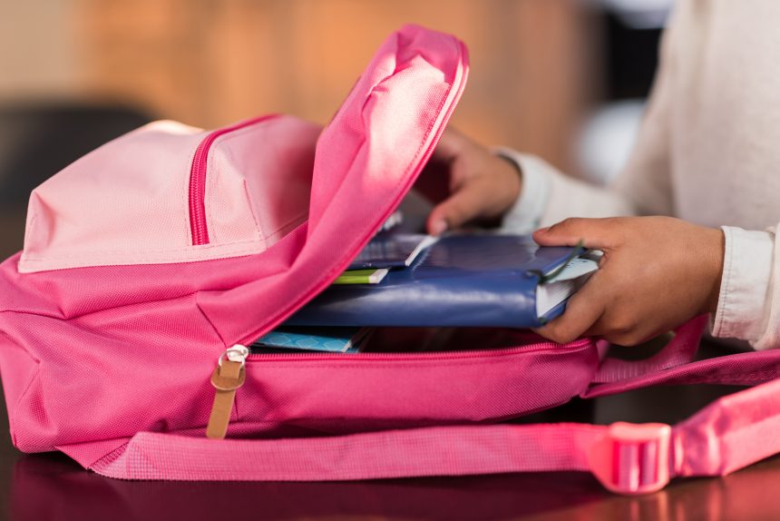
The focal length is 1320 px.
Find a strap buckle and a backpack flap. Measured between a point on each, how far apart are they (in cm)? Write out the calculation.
Strap buckle: at (632, 457), depth ≈ 64.1 cm
Backpack flap: at (353, 178), depth ≈ 67.6 cm
Difference across the image ≈ 19.5 cm
Depth difference = 67.6 − 64.1 = 3.5 cm
Distance = √(difference across the image² + depth difference²) = √(19.5² + 3.5²) = 19.8 cm
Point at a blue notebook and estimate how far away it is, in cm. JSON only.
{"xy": [461, 286], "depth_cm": 66.5}
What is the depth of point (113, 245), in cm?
71.9
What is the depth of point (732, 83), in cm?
89.1
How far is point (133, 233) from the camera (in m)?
0.718
